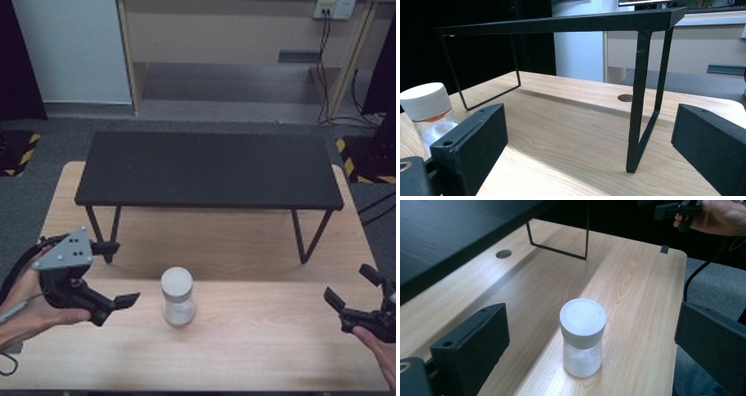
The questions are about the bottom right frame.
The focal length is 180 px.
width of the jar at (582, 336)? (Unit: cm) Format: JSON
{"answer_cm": 5.1}
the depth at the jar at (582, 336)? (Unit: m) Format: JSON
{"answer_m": 0.211}
